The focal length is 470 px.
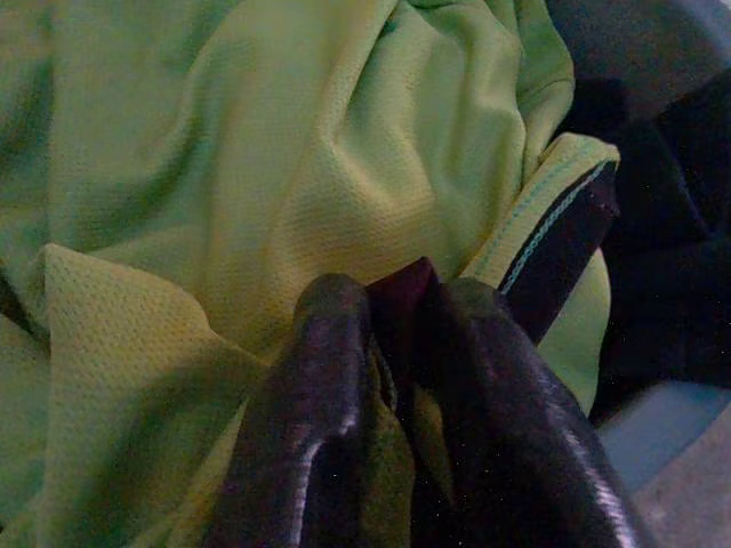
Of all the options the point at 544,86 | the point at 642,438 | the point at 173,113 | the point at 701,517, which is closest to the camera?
the point at 642,438

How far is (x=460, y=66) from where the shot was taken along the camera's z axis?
142 millimetres

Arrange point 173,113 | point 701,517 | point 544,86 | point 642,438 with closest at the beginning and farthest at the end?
point 642,438 < point 173,113 < point 544,86 < point 701,517

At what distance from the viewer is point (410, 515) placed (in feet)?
0.254

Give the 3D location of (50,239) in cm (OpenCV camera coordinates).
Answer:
(-7.5, -0.8, 10.8)

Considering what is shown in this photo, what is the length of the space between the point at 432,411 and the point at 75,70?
0.131 metres

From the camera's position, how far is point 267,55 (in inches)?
5.01

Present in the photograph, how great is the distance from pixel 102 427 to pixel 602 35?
0.752ft

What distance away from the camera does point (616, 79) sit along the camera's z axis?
0.193 m

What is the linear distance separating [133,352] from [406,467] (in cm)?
5.3

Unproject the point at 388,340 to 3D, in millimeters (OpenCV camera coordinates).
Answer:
(4, 14, 93)

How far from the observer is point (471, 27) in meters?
0.150

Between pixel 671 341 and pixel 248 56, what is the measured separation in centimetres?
13.0

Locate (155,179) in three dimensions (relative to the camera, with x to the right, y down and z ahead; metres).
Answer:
(-0.054, -0.024, 0.117)

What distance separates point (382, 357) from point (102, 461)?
0.051m

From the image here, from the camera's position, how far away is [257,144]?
11.6cm

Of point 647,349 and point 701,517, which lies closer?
point 647,349

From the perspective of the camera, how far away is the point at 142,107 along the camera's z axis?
5.05 inches

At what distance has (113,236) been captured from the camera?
11.3 cm

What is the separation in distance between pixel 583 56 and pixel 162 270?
198 millimetres

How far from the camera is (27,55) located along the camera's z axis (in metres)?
0.130

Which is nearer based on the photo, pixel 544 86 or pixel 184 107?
pixel 184 107

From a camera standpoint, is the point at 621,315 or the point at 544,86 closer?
the point at 621,315
